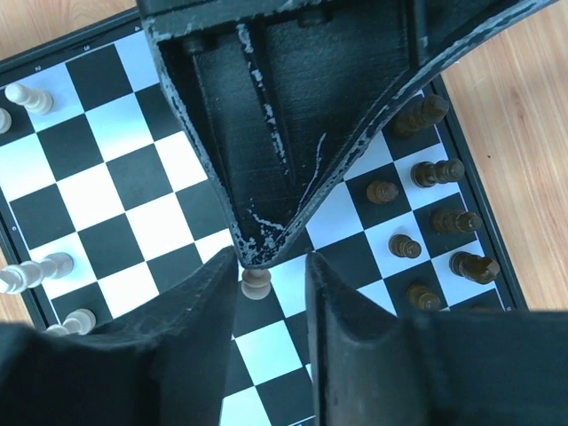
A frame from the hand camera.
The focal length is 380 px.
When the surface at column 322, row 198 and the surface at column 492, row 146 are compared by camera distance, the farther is the surface at column 492, row 146.
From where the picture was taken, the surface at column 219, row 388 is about 12.2 cm away.
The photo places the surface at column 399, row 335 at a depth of 3.9 cm.
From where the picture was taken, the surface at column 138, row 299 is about 25.6 cm away.
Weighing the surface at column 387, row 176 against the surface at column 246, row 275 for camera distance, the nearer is the surface at column 246, row 275.
